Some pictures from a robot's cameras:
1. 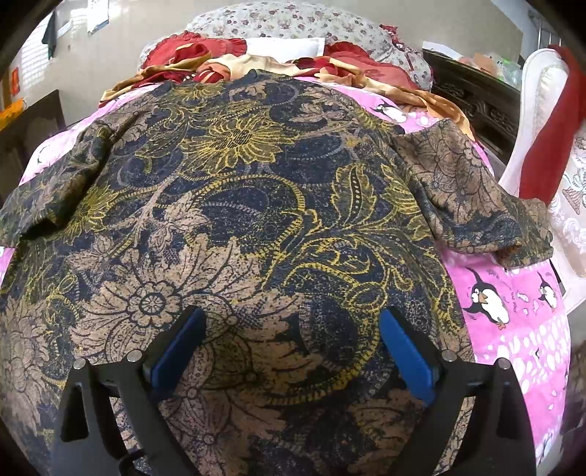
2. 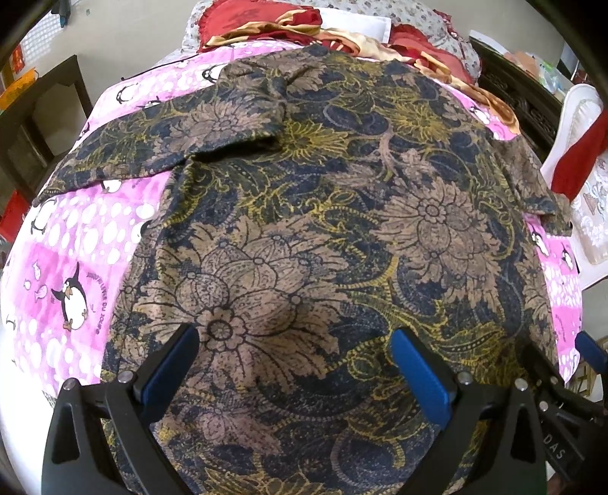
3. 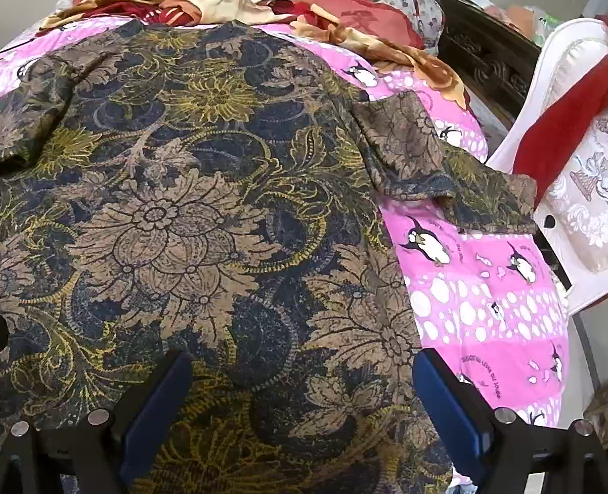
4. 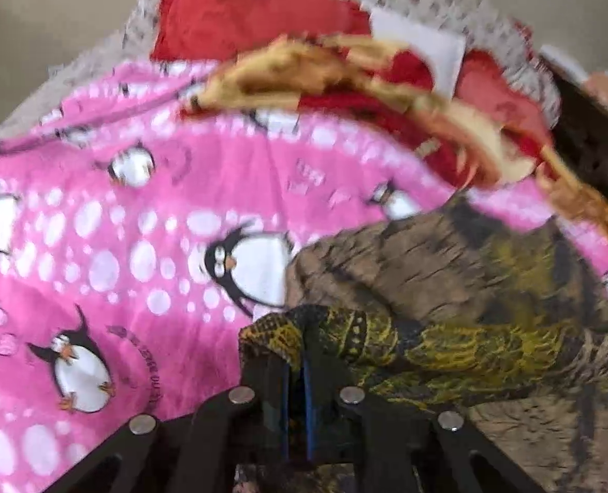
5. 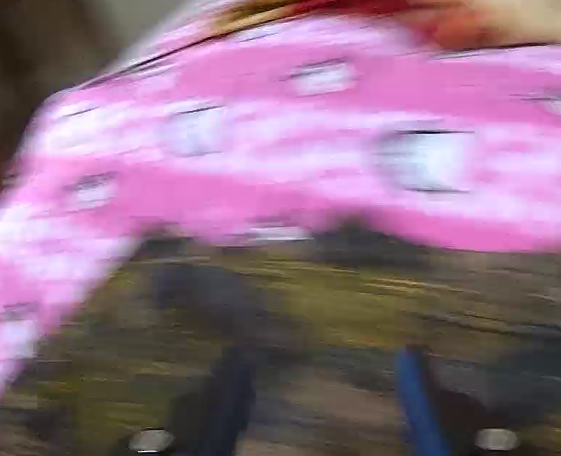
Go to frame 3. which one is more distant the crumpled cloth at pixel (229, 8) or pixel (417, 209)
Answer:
the crumpled cloth at pixel (229, 8)
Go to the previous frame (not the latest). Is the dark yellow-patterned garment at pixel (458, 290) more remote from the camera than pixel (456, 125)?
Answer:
no
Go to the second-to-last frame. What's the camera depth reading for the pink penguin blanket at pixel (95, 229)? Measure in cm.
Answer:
around 15.3 cm
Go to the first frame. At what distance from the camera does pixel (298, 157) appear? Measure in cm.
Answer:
around 16.9 cm
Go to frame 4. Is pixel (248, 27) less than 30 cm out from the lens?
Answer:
no
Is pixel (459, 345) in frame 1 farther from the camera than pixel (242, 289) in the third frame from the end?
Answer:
no
